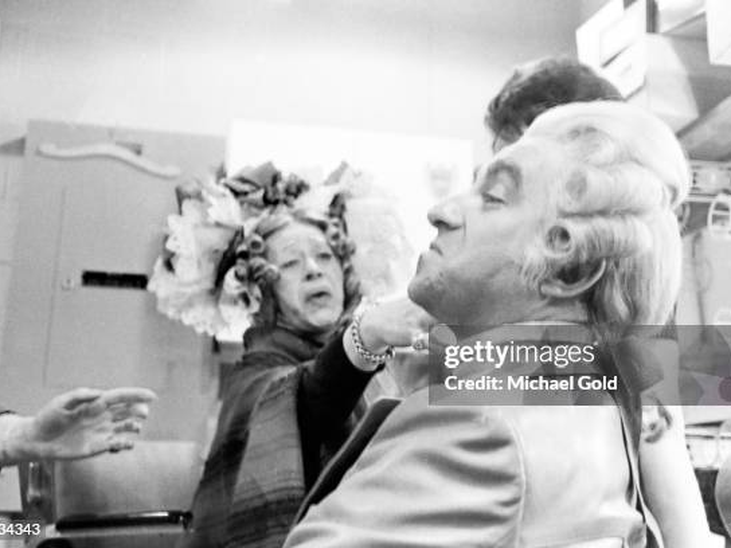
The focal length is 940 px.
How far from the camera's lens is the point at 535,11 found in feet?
7.56

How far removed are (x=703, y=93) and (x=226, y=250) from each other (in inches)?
32.3

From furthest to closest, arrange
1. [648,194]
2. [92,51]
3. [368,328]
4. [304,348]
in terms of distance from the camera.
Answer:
[92,51] → [304,348] → [368,328] → [648,194]

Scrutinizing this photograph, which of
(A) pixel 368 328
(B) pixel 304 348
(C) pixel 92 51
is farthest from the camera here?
(C) pixel 92 51

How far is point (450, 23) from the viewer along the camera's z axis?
2626 mm

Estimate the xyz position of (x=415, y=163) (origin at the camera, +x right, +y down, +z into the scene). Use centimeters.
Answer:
(13, -28, 241)

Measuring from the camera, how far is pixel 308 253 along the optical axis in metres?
1.41

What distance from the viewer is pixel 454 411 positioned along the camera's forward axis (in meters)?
0.62

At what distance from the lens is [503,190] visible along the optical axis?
2.31 feet

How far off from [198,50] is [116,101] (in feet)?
0.85

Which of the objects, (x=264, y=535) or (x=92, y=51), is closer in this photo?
(x=264, y=535)

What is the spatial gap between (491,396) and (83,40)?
209cm

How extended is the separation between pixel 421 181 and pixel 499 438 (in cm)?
182

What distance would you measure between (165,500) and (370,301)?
0.47 meters

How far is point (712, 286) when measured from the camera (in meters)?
1.42

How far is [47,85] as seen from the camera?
2.40m

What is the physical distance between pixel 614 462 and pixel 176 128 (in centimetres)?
201

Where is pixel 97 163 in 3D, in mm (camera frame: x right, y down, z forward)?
(-664, -275, 2323)

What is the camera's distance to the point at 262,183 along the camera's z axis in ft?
4.95

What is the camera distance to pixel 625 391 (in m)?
0.70

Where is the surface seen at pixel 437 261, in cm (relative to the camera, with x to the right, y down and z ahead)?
(5, -1, 71)

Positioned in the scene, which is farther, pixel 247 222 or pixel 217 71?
pixel 217 71

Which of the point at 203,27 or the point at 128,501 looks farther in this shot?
the point at 203,27
